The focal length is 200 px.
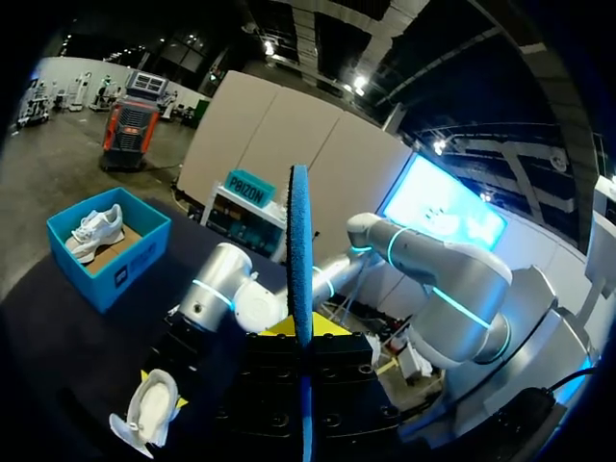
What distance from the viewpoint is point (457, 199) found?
133.2cm

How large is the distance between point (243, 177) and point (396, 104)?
21.145ft

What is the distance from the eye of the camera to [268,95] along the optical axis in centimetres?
184.8

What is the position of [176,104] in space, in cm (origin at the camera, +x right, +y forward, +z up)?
(-470.7, 512.0, 478.1)

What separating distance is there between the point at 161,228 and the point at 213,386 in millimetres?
482

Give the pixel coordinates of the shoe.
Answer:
[149, 417]

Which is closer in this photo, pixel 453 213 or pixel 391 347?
pixel 453 213

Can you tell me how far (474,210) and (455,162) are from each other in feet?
21.25

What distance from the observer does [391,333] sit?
7.072 feet

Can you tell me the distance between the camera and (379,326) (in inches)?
92.87

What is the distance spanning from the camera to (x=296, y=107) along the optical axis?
1.83 m

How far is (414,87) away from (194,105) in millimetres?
7114

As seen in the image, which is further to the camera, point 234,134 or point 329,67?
point 329,67

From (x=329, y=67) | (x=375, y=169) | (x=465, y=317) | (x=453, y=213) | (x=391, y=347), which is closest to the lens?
(x=465, y=317)

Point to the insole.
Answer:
[299,242]

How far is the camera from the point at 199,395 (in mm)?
309

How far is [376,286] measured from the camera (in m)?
2.37

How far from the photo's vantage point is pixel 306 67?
212.86 inches

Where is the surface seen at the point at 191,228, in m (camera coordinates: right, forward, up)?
(-0.529, 0.832, 0.034)
